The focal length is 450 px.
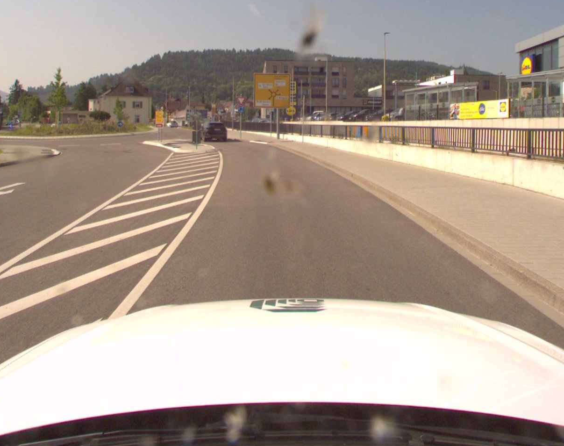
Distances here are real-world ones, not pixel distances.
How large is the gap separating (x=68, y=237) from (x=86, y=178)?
7944mm

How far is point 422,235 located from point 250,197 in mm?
4435

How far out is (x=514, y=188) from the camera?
1006cm

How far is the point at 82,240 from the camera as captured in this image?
6434 millimetres

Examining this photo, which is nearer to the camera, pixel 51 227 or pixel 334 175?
pixel 51 227

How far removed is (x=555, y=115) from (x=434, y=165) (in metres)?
14.6

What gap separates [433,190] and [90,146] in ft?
91.3

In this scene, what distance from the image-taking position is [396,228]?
708cm

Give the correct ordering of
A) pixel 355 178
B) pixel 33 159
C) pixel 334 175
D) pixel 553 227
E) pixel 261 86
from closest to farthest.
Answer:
pixel 553 227, pixel 355 178, pixel 334 175, pixel 33 159, pixel 261 86

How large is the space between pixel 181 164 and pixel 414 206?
12692 mm

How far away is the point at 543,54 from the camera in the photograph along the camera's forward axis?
34375 mm

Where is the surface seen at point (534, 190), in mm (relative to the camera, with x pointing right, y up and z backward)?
(5372, 703, -9723)

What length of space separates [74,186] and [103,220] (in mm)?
5271

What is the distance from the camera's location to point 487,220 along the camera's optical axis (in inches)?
268

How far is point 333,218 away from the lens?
7582 mm

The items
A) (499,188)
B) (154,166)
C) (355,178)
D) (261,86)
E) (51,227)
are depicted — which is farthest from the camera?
(261,86)

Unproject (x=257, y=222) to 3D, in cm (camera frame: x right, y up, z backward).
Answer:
(-40, 4, -741)

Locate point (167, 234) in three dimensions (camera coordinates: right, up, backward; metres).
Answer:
(-1.63, -0.13, -6.64)

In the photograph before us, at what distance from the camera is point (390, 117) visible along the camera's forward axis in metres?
41.7

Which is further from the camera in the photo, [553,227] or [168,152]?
[168,152]

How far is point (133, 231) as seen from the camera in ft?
22.4

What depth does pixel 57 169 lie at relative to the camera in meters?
16.8

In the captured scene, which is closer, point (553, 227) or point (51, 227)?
point (553, 227)
